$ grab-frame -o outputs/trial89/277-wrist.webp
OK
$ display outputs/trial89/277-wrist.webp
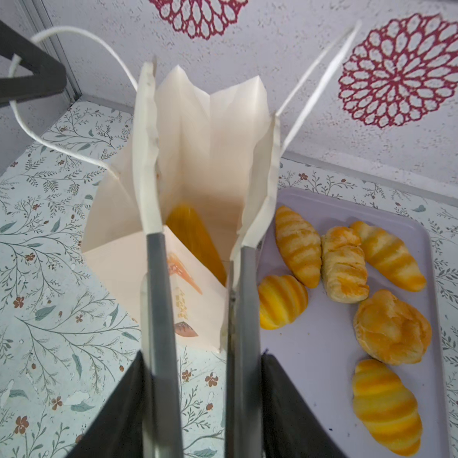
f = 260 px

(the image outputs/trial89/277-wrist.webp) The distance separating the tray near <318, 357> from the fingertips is 340mm.
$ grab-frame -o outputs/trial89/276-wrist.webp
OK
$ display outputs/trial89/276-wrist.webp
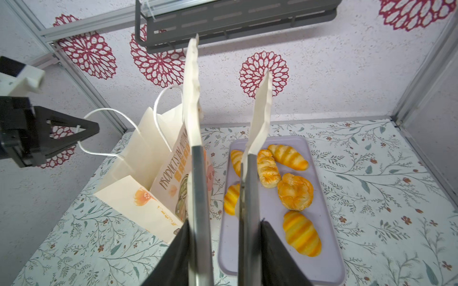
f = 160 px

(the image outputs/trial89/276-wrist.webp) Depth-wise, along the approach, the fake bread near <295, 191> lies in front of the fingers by 240mm.
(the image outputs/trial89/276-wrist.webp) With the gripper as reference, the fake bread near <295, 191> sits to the right.
